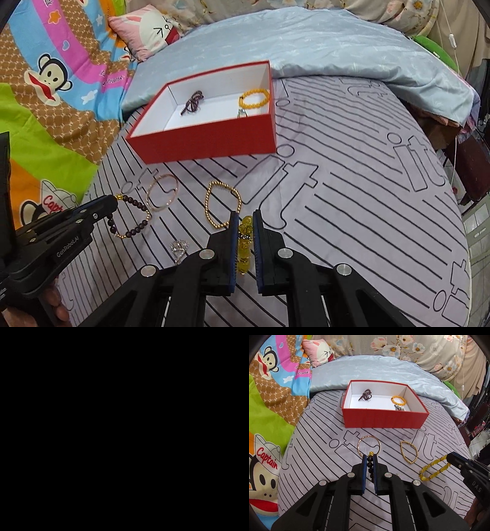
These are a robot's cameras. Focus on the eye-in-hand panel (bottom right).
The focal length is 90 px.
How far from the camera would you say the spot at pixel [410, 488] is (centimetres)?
Estimated at 6 centimetres.
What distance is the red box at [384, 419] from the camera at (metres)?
Maybe 0.22 metres.
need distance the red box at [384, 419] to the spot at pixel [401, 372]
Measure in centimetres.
My estimate is 53 centimetres.
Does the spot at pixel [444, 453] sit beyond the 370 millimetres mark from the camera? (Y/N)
N
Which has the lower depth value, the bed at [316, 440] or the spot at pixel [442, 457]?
The closer one is the spot at pixel [442, 457].
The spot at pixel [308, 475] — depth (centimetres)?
Somewhere near 16 centimetres.
